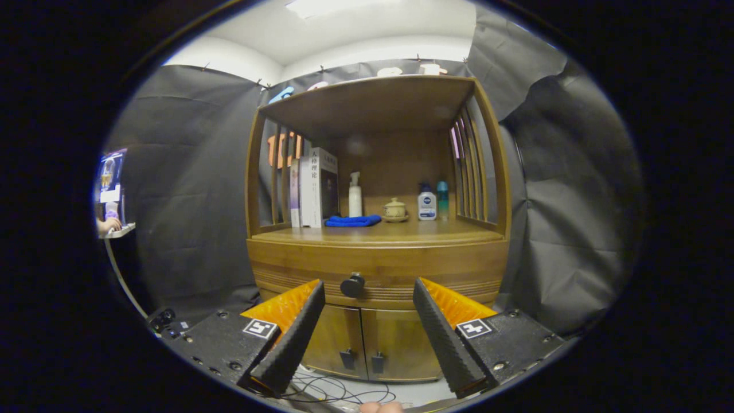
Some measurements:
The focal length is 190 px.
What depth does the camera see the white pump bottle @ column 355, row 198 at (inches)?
24.9 in
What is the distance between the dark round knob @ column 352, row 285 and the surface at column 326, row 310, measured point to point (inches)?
5.1 in
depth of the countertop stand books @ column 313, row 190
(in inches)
20.9 in
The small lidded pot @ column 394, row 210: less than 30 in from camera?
Yes
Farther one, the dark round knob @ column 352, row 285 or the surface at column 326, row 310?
The surface at column 326, row 310
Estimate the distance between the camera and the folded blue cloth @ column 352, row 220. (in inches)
21.1 in
